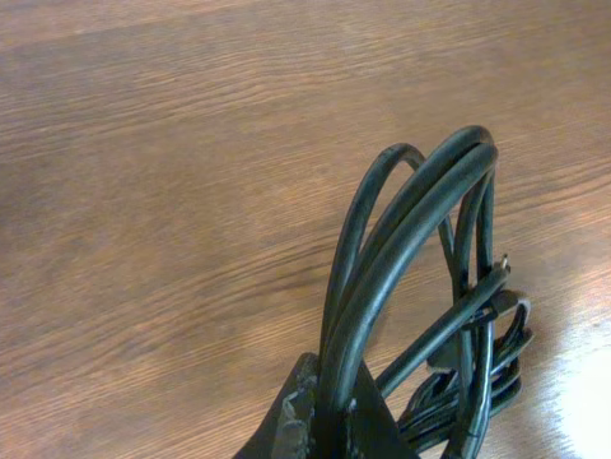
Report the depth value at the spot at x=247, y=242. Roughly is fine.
13 in.
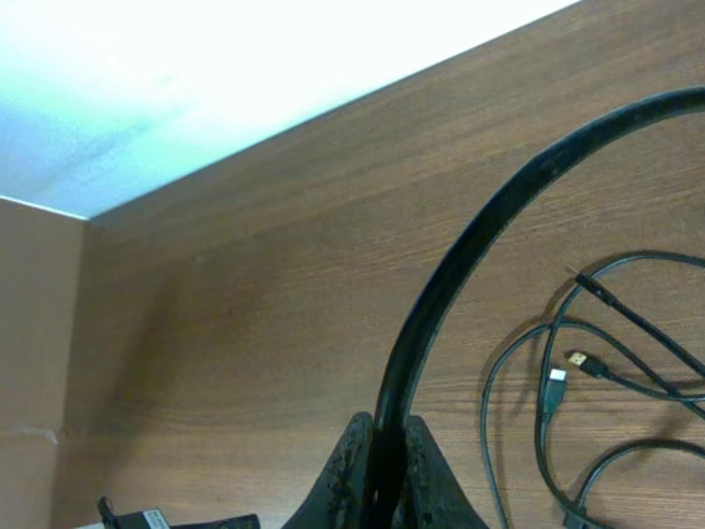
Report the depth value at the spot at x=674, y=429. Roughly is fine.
14 in.
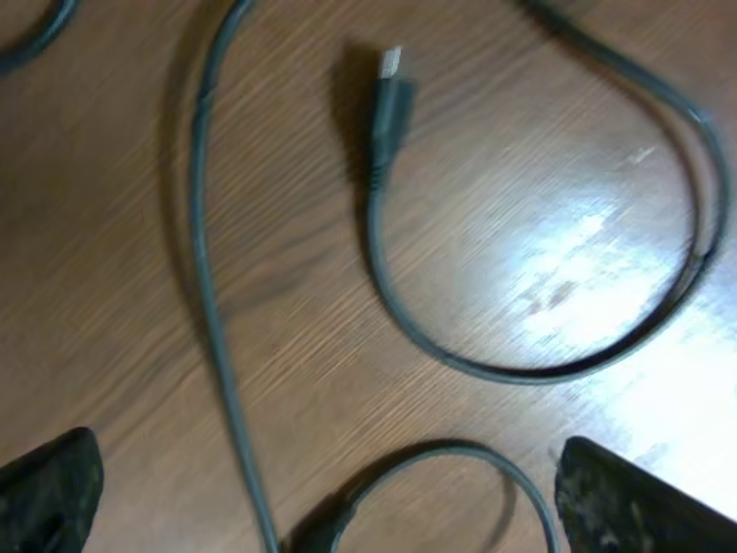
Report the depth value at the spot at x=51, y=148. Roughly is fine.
7 in.
